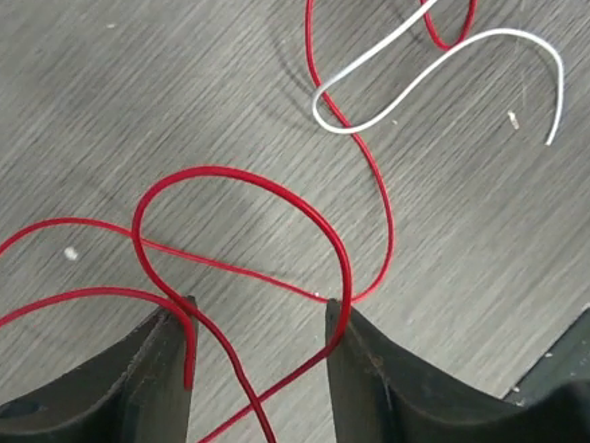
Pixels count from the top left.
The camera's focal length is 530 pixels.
the spot at pixel (218, 239) camera distance	20 centimeters
point-to-point distance the spot at pixel (213, 117)–the spot at pixel (113, 148)	4 centimeters
dist the spot at pixel (69, 65) to the spot at pixel (218, 239)	8 centimeters
